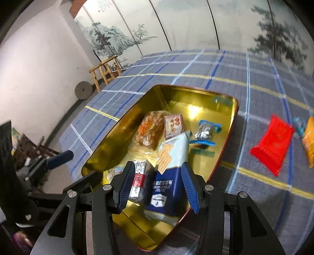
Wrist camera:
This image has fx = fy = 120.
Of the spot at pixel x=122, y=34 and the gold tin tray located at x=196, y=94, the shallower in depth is the gold tin tray located at x=196, y=94.
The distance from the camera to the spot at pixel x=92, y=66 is 241.7 centimeters.
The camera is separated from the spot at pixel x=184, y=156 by 14.8 centimeters.
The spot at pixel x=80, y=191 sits 9.7 centimeters from the camera.
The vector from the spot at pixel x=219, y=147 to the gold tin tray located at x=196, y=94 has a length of 10.2 centimeters.
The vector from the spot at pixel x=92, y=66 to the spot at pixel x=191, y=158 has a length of 330.6 centimeters.
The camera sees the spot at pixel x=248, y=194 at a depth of 11.2 centimeters.
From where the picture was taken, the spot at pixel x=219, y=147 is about 16.9 centimeters away.
